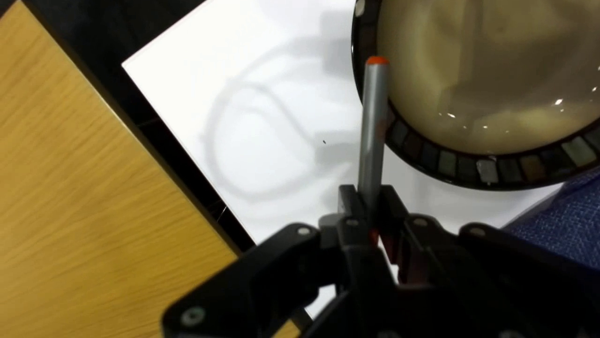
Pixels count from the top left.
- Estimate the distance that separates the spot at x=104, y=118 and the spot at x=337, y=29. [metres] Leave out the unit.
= 0.225
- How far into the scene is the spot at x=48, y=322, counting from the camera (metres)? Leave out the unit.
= 0.481
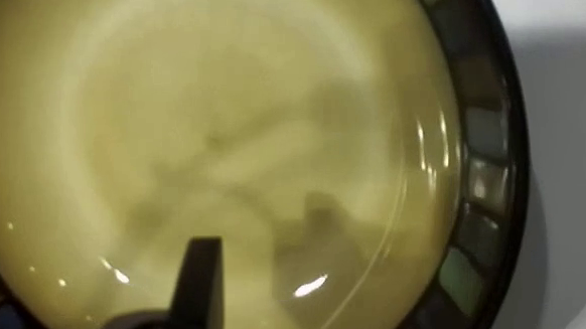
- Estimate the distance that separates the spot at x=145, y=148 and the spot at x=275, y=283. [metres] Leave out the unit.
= 0.066
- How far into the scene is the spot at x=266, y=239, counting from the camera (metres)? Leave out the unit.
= 0.257
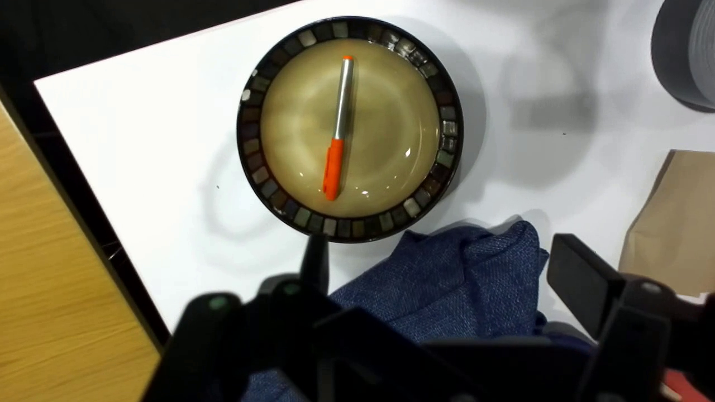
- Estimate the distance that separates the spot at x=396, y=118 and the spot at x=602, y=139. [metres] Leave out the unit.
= 0.227
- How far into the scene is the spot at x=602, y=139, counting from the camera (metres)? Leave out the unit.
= 0.438
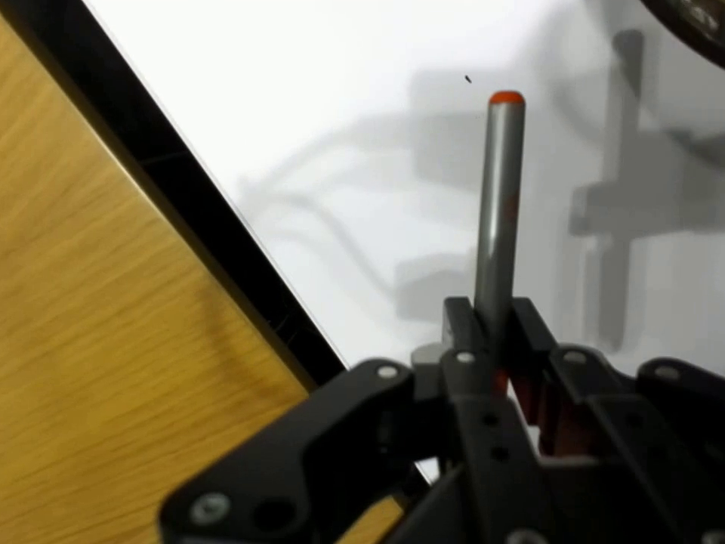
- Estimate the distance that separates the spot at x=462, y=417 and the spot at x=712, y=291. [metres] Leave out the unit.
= 0.198
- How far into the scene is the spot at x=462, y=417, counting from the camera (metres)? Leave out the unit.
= 0.097
